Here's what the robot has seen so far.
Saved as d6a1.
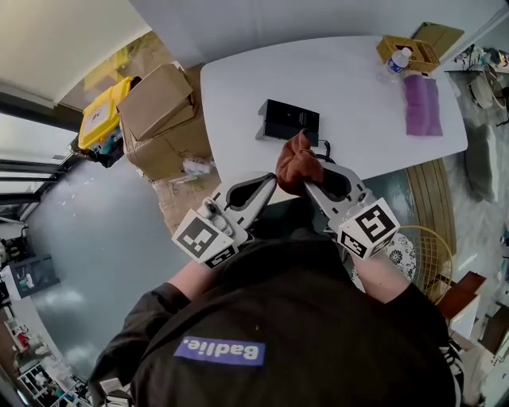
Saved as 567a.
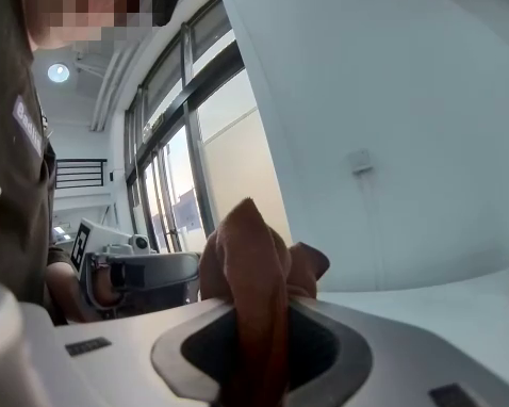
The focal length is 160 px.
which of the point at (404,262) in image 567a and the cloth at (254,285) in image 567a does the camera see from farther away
The point at (404,262) in image 567a is deeper.

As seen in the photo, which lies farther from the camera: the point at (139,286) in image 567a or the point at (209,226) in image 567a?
The point at (209,226) in image 567a sits farther back.

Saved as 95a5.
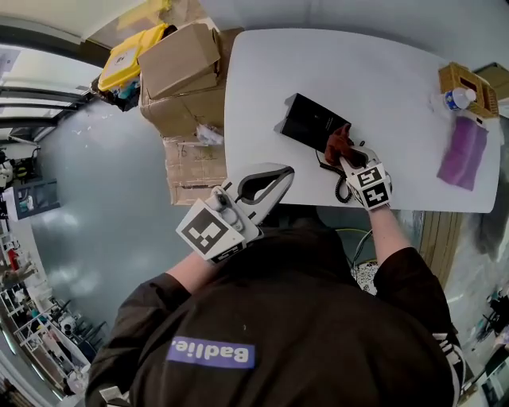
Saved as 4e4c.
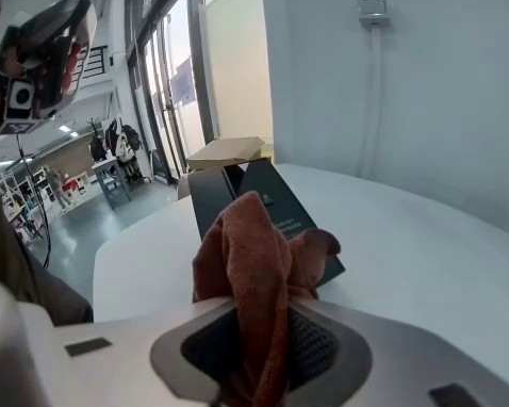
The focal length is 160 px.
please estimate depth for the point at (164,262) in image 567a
Estimated at 4.4 inches.

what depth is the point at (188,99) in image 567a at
Looks like 62.6 inches.

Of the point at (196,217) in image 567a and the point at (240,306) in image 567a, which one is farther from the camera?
the point at (196,217) in image 567a

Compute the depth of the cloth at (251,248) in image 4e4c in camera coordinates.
3.6 inches or so.

